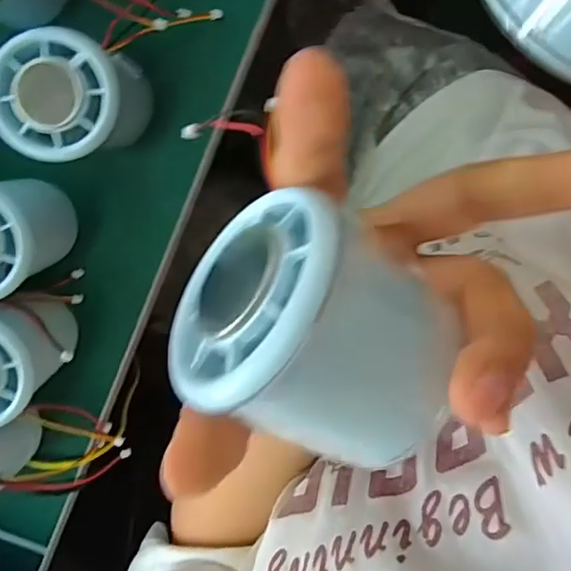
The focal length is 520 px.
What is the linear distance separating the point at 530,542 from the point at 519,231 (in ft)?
0.59

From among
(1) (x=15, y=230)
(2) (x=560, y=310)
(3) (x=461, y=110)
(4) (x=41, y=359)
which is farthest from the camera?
(3) (x=461, y=110)

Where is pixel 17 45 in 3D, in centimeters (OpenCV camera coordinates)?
(-11.6, -10.6, 22.4)

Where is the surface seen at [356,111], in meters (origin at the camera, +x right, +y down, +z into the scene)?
(0.059, -0.143, 0.403)

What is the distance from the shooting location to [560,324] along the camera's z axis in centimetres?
21.5

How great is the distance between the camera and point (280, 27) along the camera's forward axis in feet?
1.29

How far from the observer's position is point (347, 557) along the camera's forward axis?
0.23 meters

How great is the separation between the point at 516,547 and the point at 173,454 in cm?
13.1

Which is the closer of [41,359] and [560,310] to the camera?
[560,310]

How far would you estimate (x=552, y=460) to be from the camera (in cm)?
18.3

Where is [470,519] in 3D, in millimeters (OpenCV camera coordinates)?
(70, 84, 207)

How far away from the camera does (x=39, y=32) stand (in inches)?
8.70

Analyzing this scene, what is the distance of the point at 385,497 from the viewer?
242mm

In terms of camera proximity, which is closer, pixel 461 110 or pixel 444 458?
pixel 444 458

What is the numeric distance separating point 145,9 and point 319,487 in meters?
0.24

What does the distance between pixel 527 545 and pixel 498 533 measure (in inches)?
0.45

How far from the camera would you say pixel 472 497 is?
0.21 metres

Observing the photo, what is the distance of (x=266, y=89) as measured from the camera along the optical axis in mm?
417

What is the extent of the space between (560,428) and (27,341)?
23.6 cm

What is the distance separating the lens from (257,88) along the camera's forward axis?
0.41m

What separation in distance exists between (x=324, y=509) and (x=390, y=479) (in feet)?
0.11

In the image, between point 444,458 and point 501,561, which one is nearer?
point 501,561

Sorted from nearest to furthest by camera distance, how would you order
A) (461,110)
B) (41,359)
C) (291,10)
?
1. (41,359)
2. (461,110)
3. (291,10)
